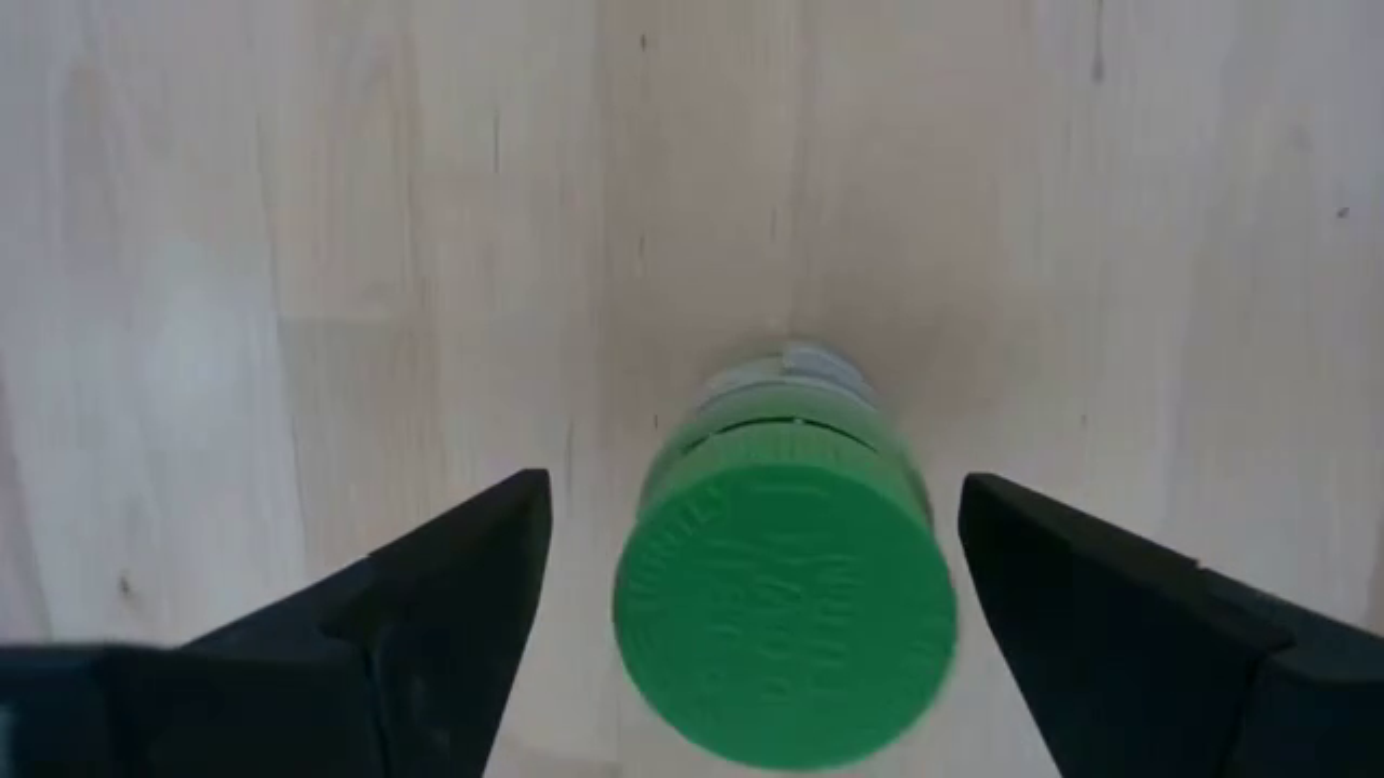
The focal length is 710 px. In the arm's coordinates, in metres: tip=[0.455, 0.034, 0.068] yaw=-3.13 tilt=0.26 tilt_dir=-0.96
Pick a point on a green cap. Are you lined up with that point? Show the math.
Green cap: at (786, 601)
Going straight down, the gripper lands at: (756, 506)
Offset right in the image ≈ 0.005 m
Offset up in the image ≈ -0.004 m
Image right, in the arm's axes = (cos(yaw), sin(yaw)) = (cos(-3.13), sin(-3.13)) = (-1.000, -0.012)
Image up, in the arm's axes = (-sin(yaw), cos(yaw)) = (0.012, -1.000)
Move = offset right × image right + offset up × image up = 0.005 × (-1.000, -0.012) + (-0.004) × (0.012, -1.000) = (-0.005, 0.004) m
Target = tip + move = (0.455, 0.034) + (-0.005, 0.004) = (0.450, 0.038) m
Distance to move = √((-0.005)² + 0.004²) = 0.006 m
Lined up (within 0.02 m)? 0.006 < 0.02, so yes
